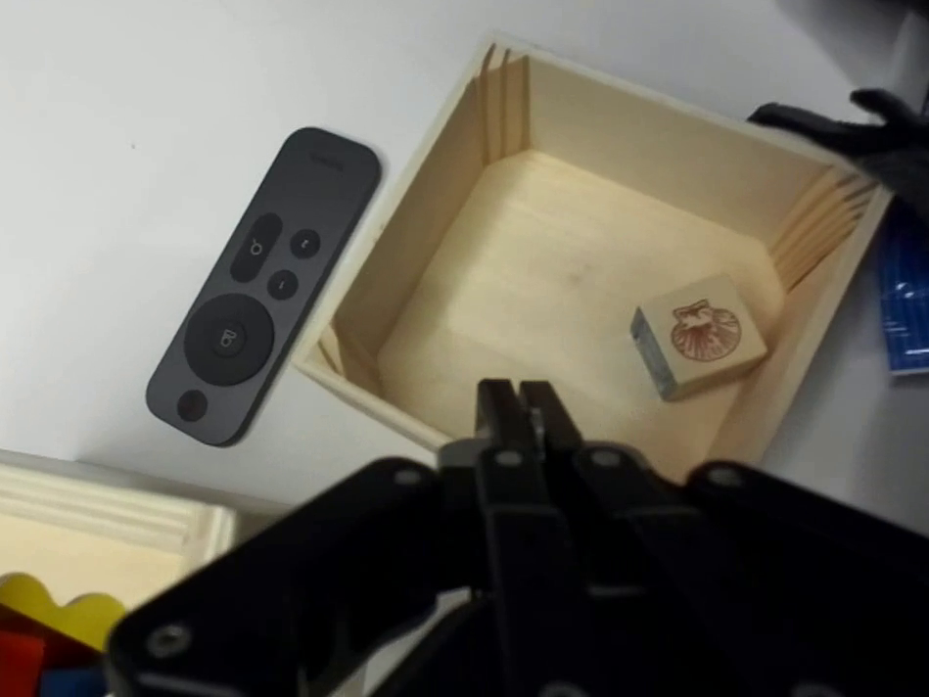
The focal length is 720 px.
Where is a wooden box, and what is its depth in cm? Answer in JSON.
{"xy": [582, 196], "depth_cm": 28.1}
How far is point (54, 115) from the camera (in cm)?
34.7
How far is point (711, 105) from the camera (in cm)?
28.2
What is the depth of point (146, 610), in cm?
9.0
